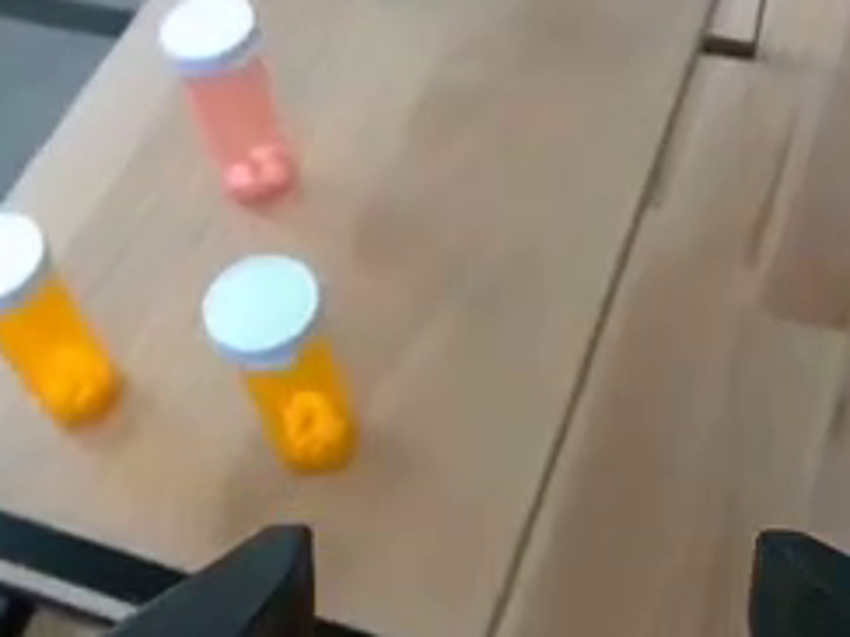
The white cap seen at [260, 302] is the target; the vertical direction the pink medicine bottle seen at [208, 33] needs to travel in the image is down.
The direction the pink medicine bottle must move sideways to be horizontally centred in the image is right.
